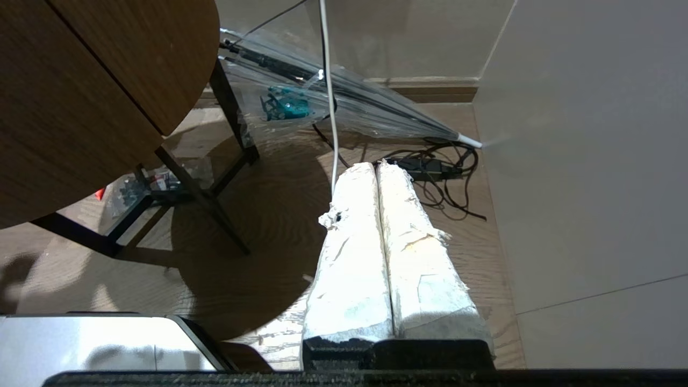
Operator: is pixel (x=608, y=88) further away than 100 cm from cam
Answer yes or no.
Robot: no
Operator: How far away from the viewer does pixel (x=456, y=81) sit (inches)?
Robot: ~32.1 in
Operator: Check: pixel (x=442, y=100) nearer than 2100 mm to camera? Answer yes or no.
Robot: yes
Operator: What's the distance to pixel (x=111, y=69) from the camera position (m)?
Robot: ~0.251 m
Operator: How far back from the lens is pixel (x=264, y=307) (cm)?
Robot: ~67.3 cm
